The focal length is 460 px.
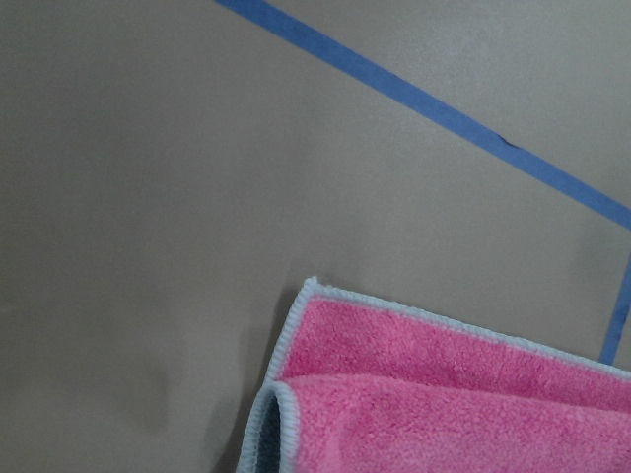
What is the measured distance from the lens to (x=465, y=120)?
21.2 cm

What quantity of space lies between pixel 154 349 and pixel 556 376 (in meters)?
0.188

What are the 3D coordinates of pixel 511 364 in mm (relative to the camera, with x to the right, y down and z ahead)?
(93, 59, 216)

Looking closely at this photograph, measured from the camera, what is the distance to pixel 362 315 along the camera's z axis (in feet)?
0.633

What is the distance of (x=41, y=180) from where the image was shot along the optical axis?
162mm

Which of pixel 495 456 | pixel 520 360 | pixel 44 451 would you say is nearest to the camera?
pixel 44 451

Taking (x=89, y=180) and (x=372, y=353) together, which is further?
(x=372, y=353)

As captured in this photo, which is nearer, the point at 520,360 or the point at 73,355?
the point at 73,355

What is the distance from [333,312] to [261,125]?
0.082 m

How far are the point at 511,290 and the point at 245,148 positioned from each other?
0.141 m

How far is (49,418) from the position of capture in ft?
0.533

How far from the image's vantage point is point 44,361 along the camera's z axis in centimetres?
16.2

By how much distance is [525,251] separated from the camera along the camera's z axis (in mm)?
222

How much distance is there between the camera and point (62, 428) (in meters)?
0.164

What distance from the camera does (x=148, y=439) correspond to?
172 mm

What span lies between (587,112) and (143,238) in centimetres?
22.2

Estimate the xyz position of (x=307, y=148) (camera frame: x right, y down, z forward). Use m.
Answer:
(-0.003, -0.037, 0.190)

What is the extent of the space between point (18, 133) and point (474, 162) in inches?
7.32

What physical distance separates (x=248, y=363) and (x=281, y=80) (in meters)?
0.115

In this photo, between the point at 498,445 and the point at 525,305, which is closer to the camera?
the point at 498,445

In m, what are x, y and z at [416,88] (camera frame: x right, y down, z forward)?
(0.045, -0.067, 0.204)

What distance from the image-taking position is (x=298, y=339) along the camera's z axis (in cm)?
18.4

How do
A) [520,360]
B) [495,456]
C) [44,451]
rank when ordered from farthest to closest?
[520,360] → [495,456] → [44,451]
